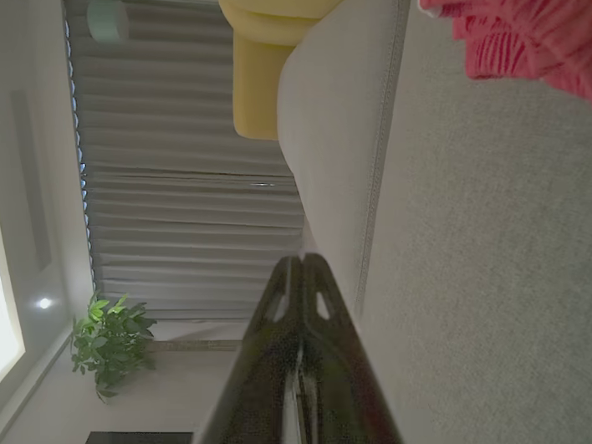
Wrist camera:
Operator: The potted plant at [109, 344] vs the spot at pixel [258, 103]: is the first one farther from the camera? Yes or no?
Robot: yes
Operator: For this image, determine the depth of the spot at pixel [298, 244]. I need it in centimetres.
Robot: 394.2cm
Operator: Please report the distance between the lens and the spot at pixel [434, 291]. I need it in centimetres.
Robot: 25.2cm
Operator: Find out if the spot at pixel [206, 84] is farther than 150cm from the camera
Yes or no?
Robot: yes
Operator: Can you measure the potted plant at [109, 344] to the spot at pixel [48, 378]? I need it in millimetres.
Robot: 591mm
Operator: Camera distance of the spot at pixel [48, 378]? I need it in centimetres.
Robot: 329.6cm
